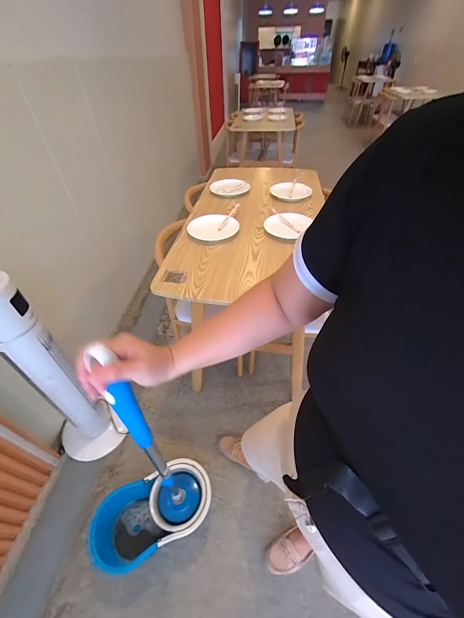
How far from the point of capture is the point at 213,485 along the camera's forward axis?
1.006 metres

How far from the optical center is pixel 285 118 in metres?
2.214

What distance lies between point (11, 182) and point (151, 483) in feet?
4.965

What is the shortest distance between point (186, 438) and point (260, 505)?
0.391 m

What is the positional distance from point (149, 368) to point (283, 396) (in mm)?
1011

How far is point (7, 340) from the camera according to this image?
67.8cm

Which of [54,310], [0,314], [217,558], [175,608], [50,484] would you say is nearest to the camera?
[0,314]

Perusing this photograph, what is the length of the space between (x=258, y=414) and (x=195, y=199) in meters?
1.100

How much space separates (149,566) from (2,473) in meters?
0.567

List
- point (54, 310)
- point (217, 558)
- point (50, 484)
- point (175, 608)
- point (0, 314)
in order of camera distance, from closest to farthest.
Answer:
point (0, 314) → point (175, 608) → point (217, 558) → point (50, 484) → point (54, 310)

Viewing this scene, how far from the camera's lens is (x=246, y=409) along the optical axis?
1.179 meters

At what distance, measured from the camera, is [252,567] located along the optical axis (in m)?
0.878

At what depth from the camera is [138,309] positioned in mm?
1601

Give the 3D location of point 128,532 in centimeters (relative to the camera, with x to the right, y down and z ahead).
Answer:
(-35.2, 76.0, 88.0)

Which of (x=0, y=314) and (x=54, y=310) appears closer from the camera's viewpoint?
(x=0, y=314)

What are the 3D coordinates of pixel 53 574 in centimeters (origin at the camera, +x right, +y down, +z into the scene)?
(-63.2, 93.8, 91.7)

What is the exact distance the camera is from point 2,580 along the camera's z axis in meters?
0.842

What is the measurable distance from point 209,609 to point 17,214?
1.909 metres

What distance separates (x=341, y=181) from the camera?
0.256m

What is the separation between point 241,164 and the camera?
240.2cm

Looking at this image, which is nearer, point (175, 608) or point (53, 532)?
point (175, 608)

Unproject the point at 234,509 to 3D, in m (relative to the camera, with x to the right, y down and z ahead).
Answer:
(0.011, 0.737, 0.956)
